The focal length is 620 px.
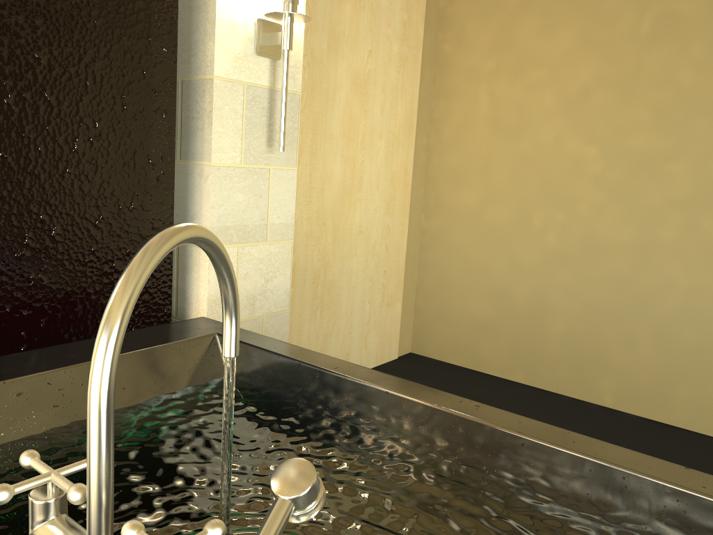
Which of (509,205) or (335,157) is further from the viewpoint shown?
(509,205)

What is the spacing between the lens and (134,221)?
2057 millimetres

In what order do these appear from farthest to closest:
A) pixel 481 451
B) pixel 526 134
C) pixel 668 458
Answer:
pixel 526 134 → pixel 668 458 → pixel 481 451

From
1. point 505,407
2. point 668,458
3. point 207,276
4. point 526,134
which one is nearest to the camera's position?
point 207,276

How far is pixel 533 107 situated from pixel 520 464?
2778mm

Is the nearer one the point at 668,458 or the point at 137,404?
the point at 137,404

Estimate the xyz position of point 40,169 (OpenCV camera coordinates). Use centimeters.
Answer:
(-91, -26, 179)

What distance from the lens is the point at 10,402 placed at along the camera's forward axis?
1349 millimetres

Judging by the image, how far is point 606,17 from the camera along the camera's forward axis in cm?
334

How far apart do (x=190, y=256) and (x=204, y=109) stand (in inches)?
21.9

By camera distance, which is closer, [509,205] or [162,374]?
[162,374]

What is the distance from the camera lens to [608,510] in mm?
1165

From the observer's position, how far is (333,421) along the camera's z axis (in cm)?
154

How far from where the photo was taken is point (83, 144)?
188cm

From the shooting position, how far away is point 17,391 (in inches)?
53.9

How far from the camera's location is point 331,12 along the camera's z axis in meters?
3.12

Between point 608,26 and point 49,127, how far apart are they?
2.86 meters

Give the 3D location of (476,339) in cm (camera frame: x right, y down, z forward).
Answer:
(77, 52, 397)

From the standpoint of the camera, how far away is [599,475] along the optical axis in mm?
1171

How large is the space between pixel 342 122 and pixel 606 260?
165 cm

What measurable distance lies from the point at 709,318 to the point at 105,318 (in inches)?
132

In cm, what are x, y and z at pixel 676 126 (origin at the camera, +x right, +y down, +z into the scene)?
(164, -68, 317)

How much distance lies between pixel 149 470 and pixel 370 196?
2.55m
